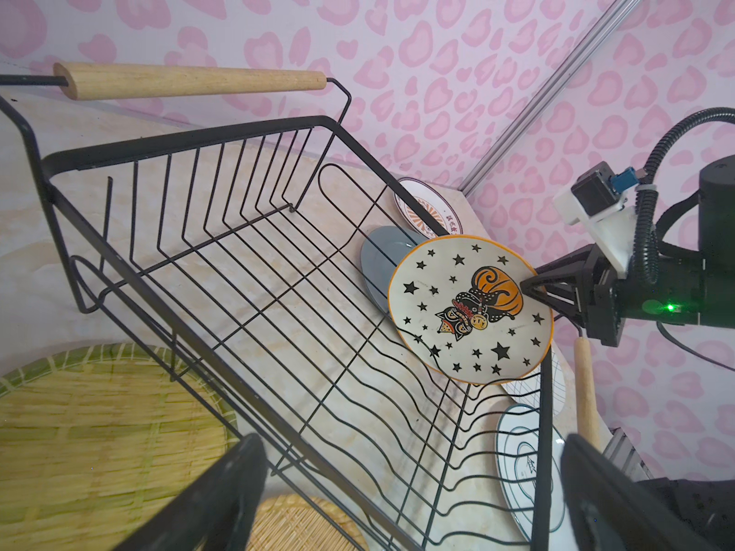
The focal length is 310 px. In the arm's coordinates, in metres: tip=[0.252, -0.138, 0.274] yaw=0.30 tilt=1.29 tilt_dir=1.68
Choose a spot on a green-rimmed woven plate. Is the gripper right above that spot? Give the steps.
Green-rimmed woven plate: pixel (100, 430)
Where the gripper would land: (224, 545)
Offset right in the picture ≈ -0.116 m
Offset up in the picture ≈ 0.061 m
Picture right, in the arm's axes = (cos(yaw), sin(yaw)) = (cos(0.30), sin(0.30)) = (0.955, 0.296)
Picture up, in the arm's axes = (-sin(yaw), cos(yaw)) = (-0.296, 0.955)
Move = offset right * picture right + offset up * picture up = -0.116 * (0.955, 0.296) + 0.061 * (-0.296, 0.955) = (-0.129, 0.024) m
Target = tip + move = (0.252, -0.138) + (-0.129, 0.024) = (0.123, -0.114) m
Length of the move = sqrt((-0.129)^2 + 0.024^2) = 0.131 m
Lined up (within 0.02 m)? 0.131 >= 0.02, so no
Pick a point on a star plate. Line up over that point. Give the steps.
Star plate: pixel (468, 310)
Where the gripper would land: (224, 545)
Offset right in the picture ≈ 0.185 m
Offset up in the picture ≈ 0.219 m
Picture right, in the arm's axes = (cos(yaw), sin(yaw)) = (cos(0.30), sin(0.30)) = (0.955, 0.296)
Picture up, in the arm's axes = (-sin(yaw), cos(yaw)) = (-0.296, 0.955)
Move = offset right * picture right + offset up * picture up = 0.185 * (0.955, 0.296) + 0.219 * (-0.296, 0.955) = (0.112, 0.264) m
Target = tip + move = (0.252, -0.138) + (0.112, 0.264) = (0.364, 0.126) m
Length of the move = sqrt(0.112^2 + 0.264^2) = 0.287 m
Lined up before the move (within 0.02 m)? 0.287 >= 0.02, so no
